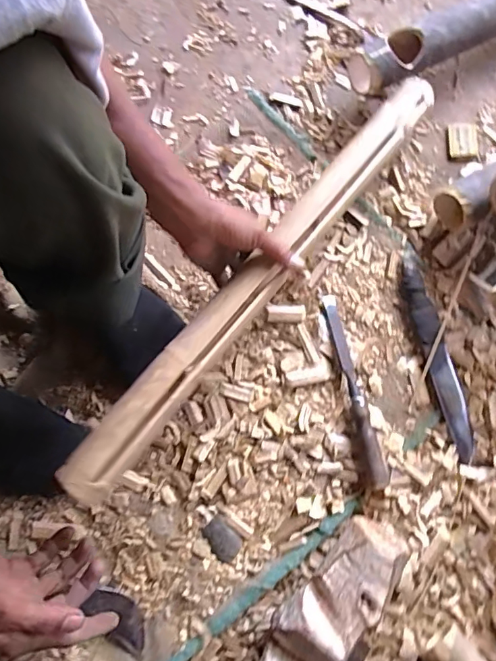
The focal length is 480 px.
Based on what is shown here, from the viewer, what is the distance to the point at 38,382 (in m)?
0.60

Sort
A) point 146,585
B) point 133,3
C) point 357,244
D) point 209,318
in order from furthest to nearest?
point 133,3 > point 357,244 > point 146,585 > point 209,318

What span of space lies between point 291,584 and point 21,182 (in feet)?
1.74

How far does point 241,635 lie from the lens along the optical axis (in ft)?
1.86

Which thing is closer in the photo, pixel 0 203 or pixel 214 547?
pixel 0 203

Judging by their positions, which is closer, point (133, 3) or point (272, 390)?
point (272, 390)

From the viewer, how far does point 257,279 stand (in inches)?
21.06

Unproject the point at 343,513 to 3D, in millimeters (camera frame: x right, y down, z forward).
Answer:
(115, 220, 586)

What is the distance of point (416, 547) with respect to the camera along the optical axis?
22.69 inches

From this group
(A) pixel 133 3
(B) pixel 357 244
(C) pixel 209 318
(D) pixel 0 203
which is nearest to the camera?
(D) pixel 0 203

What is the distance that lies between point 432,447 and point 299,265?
29.4 cm

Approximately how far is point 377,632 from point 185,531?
0.815 feet

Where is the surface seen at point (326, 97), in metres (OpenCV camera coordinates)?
(0.119, -0.352, 0.703)

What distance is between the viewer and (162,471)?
0.60m

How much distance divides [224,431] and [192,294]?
183mm

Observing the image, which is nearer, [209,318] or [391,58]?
[209,318]

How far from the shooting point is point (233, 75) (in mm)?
704

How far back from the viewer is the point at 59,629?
44.2 cm

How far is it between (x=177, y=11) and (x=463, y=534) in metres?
0.84

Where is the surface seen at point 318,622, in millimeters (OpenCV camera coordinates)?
(76, 309, 523)

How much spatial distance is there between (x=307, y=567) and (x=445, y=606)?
16.7 centimetres

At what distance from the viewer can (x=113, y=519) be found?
23.04 inches

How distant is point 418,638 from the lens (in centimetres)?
56.6
